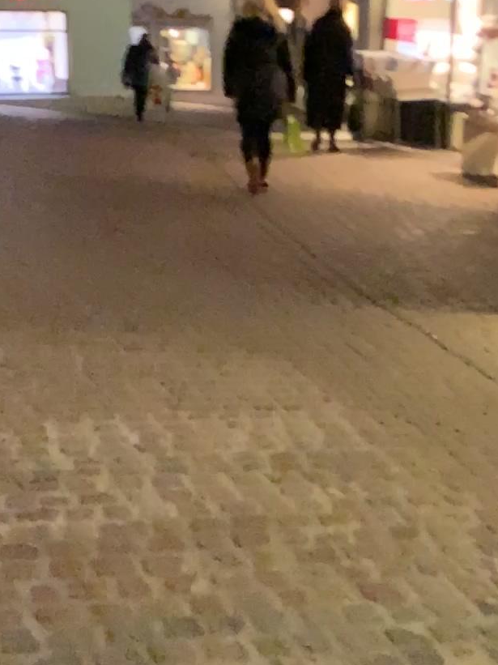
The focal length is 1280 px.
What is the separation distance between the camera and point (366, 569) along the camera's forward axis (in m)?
3.02

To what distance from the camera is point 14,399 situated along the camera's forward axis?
4.16 metres

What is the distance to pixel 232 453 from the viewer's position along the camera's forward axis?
3.78m

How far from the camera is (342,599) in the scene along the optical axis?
2857 mm

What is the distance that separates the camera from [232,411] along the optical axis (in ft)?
13.6

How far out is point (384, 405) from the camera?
4276 mm
